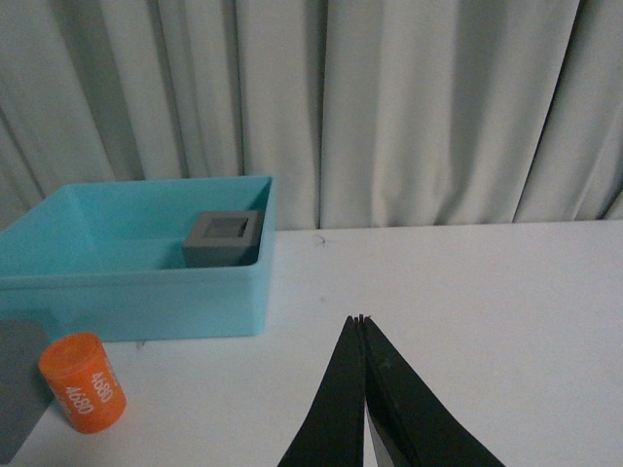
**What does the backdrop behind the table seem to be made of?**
It seems to be made of fabric, hanging in folds like a curtain.

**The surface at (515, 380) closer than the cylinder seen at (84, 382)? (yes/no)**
no

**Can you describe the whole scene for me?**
A light-coloured tabletop stands in front of a pale curtain, with a blue-green open bin on the left holding a dark grey blocky object. An orange cylinder with white lettering sits in front of the bin, beside a dark grey object cut off by the left edge. A dark, pointed gripper reaches in from the bottom, and the right side of the table is mostly clear.

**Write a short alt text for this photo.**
Tabletop with a bin and a few objects

